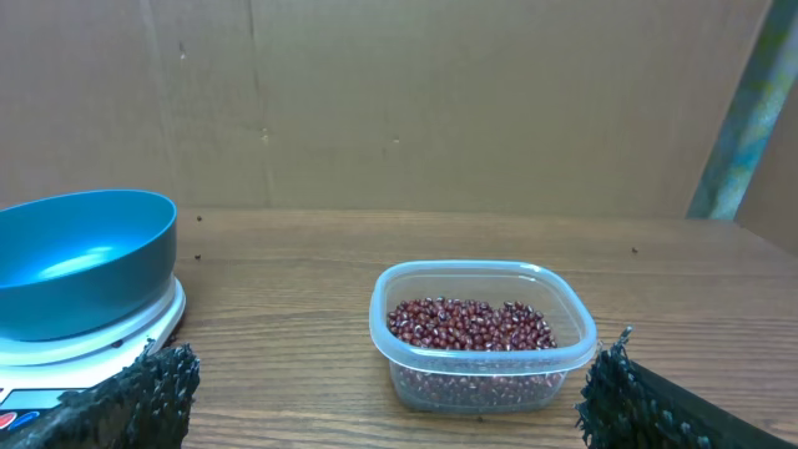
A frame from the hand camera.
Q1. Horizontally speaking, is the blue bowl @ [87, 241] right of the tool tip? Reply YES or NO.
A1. NO

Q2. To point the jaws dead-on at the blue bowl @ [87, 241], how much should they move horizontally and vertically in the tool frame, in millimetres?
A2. Move the gripper 306 mm left and 110 mm down.

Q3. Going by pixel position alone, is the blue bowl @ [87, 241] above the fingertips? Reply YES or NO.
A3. YES.

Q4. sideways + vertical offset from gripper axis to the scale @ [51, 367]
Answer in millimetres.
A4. The alignment correction needed for the scale @ [51, 367] in the tool frame is 256 mm left and 150 mm down.

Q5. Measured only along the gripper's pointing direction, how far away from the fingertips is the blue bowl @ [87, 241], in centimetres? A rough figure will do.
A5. Still 28 cm.

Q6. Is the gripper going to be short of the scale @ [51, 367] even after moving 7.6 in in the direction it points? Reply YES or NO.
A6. NO

